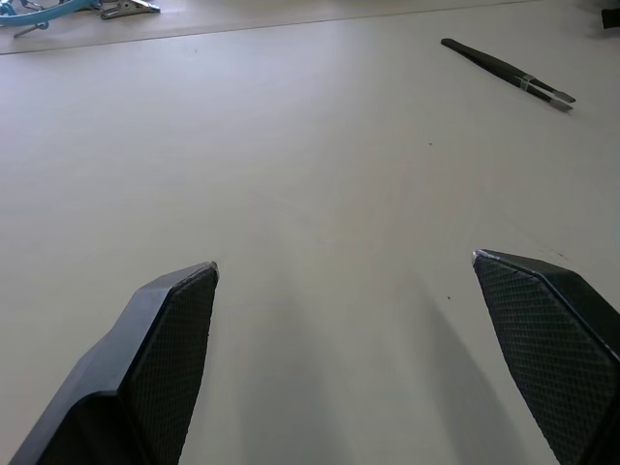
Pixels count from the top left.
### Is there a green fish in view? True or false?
False.

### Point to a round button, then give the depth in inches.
I don't see the round button anywhere in the frame.

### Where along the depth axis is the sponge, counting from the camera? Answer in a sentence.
I can't answer that: there isn't a sponge in the photo.

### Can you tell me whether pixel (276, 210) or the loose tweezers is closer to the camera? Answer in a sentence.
Measured from the camera, the closer of pixel (276, 210) and the loose tweezers is pixel (276, 210).

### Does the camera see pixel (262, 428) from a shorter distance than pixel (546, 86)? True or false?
True.

